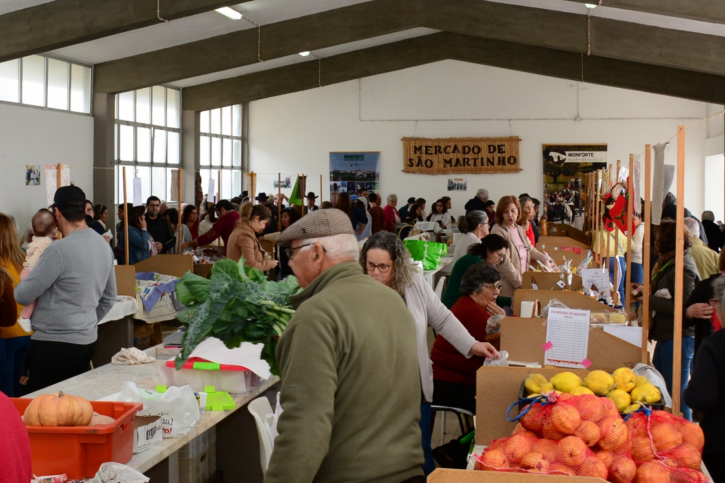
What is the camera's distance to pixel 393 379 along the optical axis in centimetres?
225

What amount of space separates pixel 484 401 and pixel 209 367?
4.05 feet

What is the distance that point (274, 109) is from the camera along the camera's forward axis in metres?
18.5

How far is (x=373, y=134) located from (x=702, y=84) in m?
6.60

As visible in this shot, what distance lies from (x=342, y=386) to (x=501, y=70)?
15902 millimetres

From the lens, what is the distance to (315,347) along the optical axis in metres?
2.10

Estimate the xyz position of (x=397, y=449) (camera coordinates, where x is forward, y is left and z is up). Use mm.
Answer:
(2246, -88, -529)

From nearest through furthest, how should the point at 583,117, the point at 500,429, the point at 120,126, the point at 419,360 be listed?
the point at 500,429, the point at 419,360, the point at 120,126, the point at 583,117

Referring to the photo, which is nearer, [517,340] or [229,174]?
[517,340]

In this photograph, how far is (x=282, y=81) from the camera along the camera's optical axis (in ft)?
54.0

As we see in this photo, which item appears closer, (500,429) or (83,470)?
(83,470)

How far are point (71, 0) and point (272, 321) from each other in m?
7.58

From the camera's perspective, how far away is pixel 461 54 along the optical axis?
15769mm

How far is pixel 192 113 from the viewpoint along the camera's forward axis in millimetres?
16378

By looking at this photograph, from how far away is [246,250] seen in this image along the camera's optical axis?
6.78 metres

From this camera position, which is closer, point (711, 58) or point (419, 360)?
point (419, 360)

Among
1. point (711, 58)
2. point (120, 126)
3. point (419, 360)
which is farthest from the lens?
point (120, 126)

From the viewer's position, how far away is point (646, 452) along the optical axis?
268cm

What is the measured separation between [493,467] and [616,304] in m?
4.46

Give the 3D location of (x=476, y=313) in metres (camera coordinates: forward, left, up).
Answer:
(4.61, -0.60, -0.38)

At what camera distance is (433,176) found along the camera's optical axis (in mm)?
17765

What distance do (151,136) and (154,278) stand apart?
26.0ft

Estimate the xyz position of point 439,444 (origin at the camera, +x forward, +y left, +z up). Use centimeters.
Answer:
(561, -48, -129)
